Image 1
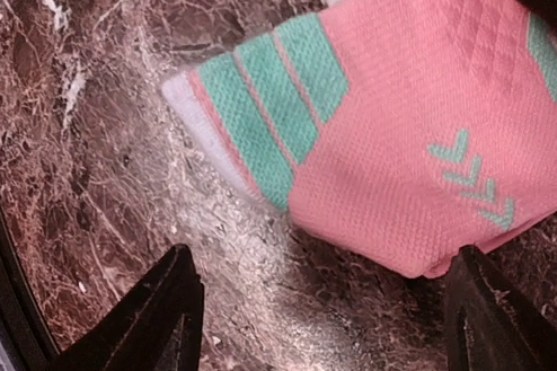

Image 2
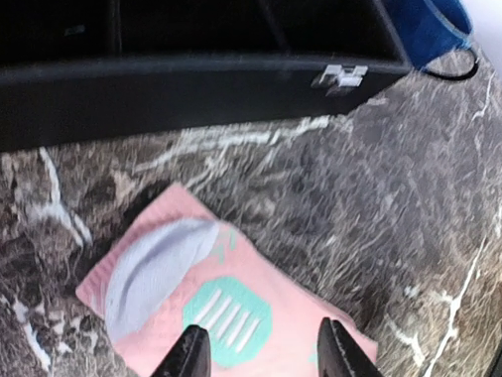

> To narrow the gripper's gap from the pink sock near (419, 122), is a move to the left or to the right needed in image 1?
right
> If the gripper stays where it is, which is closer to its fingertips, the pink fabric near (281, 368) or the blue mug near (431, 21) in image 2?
pink fabric
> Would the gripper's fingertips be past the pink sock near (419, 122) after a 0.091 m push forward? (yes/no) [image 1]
yes
